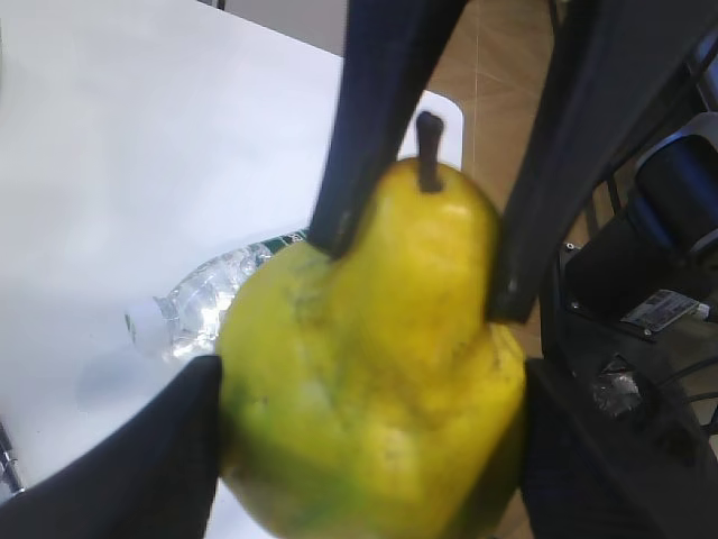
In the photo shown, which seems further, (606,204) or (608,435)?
(606,204)

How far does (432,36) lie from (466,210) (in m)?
0.026

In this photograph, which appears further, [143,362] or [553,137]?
[143,362]

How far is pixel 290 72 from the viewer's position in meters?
0.599

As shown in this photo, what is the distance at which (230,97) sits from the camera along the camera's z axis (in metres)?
0.543

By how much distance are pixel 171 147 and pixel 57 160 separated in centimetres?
8.7

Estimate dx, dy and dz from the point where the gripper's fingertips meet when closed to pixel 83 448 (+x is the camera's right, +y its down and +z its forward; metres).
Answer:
(-0.161, 0.081, 0.199)

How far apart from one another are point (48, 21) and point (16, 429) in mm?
394

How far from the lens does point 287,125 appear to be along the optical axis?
1.794 ft

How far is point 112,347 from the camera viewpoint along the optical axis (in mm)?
360

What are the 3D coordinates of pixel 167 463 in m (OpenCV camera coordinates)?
(-0.027, 0.030, 0.079)

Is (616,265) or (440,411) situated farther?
(616,265)

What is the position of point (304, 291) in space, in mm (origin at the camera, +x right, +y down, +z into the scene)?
(-10, 7, 95)

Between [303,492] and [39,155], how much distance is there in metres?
0.429

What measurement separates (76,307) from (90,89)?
22.3 centimetres

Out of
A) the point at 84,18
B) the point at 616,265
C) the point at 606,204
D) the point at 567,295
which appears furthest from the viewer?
the point at 606,204

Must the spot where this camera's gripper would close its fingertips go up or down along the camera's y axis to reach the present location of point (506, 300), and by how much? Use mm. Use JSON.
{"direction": "up", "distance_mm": 24}

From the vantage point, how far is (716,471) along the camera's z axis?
0.457m

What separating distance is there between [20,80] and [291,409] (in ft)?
1.636

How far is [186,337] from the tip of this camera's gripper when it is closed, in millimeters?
270

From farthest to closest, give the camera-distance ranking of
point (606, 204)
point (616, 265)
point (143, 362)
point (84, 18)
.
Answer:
point (606, 204)
point (84, 18)
point (616, 265)
point (143, 362)

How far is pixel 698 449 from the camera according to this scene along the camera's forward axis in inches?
17.91

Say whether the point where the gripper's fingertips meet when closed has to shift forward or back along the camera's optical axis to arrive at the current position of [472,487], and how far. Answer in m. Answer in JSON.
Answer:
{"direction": "back", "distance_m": 0.023}

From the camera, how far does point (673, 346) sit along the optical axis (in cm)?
49.0

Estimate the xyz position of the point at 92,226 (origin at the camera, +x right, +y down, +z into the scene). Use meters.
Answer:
(-0.197, -0.018, 0.409)

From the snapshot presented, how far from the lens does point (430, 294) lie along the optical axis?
0.275 ft

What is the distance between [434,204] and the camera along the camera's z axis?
85 mm
